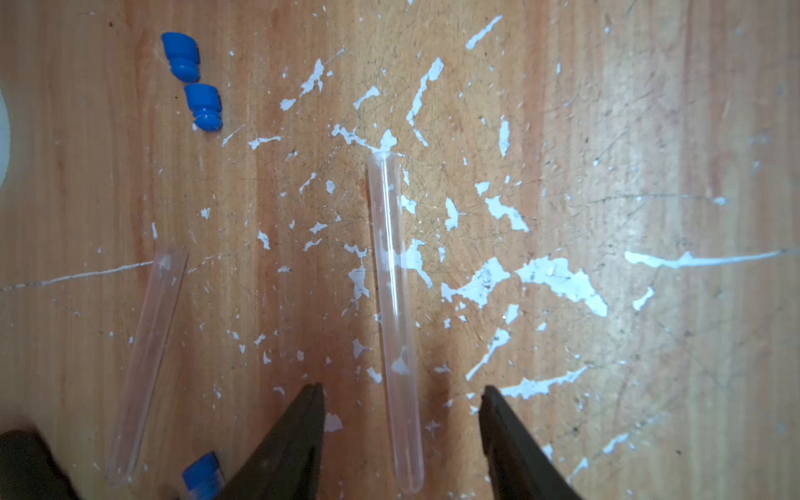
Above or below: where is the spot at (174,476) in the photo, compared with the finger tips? Below.
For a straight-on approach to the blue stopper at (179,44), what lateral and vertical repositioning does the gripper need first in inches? 5 in left, then 4 in up.
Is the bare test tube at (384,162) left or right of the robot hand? Left.
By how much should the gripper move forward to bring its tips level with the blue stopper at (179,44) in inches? Around 5 in.
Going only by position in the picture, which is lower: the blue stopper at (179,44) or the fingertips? The fingertips.
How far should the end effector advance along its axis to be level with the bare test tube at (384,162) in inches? Around 3 in.
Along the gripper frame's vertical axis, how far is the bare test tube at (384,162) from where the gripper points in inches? 2 in up.
